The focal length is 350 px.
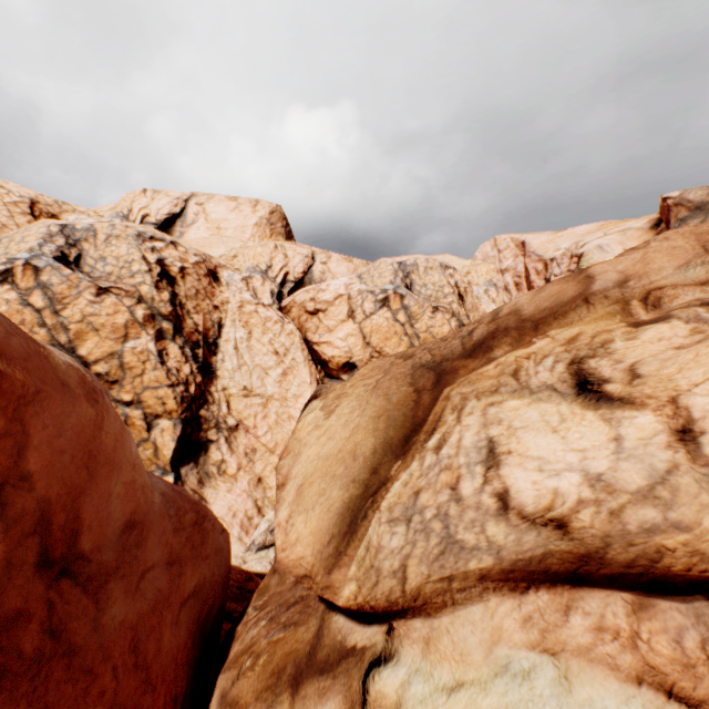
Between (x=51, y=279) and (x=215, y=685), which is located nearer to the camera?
(x=215, y=685)

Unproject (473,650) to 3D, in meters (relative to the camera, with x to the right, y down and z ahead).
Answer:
(1.36, 3.39, 4.05)

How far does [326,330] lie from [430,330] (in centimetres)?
1057

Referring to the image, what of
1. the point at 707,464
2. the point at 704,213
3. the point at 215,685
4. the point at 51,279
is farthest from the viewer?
the point at 704,213

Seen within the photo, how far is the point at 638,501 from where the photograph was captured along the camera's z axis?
9.92 ft

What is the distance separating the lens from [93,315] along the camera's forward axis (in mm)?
21672

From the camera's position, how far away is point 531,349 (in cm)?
662

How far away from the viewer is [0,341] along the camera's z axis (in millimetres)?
4039

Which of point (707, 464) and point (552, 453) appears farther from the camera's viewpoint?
point (552, 453)

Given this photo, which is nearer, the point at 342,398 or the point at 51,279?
the point at 342,398

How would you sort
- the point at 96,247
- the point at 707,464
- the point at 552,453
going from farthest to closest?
the point at 96,247
the point at 552,453
the point at 707,464

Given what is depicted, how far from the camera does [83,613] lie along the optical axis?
4.37 m

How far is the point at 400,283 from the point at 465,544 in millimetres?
34953

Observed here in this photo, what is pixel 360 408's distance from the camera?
21.2 feet

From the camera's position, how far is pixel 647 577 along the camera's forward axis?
124 inches

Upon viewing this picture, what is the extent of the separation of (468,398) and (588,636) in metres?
3.30

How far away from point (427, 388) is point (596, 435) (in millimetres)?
3201

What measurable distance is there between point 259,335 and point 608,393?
29.5 metres

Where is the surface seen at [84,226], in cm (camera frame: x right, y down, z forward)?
(-1802, -855, 2369)

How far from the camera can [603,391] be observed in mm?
4426

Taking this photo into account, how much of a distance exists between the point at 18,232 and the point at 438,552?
103 ft

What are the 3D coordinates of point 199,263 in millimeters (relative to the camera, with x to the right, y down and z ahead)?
(-12642, -7477, 29000)

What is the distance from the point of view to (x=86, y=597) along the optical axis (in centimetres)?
451
